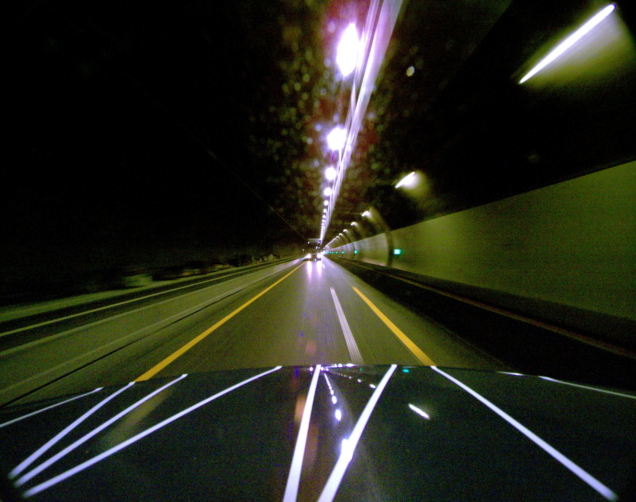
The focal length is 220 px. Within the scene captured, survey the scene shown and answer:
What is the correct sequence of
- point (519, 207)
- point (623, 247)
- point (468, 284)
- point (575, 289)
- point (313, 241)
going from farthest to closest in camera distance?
point (313, 241) → point (468, 284) → point (519, 207) → point (575, 289) → point (623, 247)

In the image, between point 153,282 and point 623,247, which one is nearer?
point 623,247

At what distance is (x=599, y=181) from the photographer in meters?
4.61

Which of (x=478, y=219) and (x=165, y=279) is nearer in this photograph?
(x=478, y=219)

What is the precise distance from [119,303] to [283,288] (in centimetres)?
612

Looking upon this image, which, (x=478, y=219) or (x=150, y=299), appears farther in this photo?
(x=150, y=299)

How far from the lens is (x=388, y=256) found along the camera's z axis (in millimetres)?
19823

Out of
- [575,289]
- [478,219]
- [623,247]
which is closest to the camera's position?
[623,247]

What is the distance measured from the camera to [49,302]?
27.2 feet

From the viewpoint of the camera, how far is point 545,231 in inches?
234

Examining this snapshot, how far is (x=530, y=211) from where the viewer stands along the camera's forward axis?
6.20 meters

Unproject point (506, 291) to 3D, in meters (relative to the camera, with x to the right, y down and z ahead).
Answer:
(5.90, 1.19, 7.03)

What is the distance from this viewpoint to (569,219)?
533 cm

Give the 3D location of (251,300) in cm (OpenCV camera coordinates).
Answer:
(-247, 170, 810)

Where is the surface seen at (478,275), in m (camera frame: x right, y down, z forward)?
(5.97, 0.81, 8.35)

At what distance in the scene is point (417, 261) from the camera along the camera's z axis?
13.8 meters

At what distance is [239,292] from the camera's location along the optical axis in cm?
919

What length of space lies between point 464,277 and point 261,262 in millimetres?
30963

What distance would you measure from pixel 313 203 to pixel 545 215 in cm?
2486

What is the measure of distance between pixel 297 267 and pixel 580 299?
20754mm

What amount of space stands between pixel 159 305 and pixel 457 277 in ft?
38.3

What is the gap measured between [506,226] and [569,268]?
2.15m

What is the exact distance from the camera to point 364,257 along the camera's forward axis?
29.8 metres
